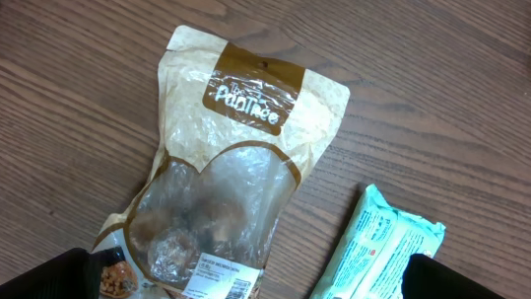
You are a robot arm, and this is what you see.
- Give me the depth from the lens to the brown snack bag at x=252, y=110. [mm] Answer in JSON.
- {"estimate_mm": 252}
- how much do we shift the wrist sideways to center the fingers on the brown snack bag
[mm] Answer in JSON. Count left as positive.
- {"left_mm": -4}
